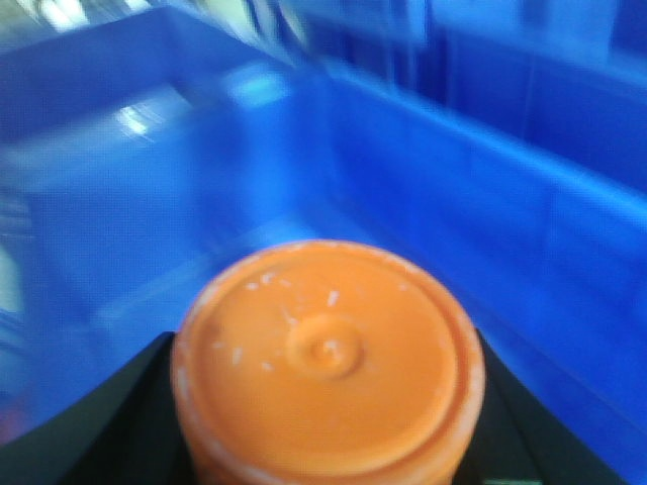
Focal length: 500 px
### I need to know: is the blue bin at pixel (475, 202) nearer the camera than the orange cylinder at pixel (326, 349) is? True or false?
False

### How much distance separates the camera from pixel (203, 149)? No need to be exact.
44 cm

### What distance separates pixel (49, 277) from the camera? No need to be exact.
40 cm

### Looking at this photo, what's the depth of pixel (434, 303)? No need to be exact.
9 cm

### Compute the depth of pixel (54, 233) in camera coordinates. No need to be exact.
39 cm

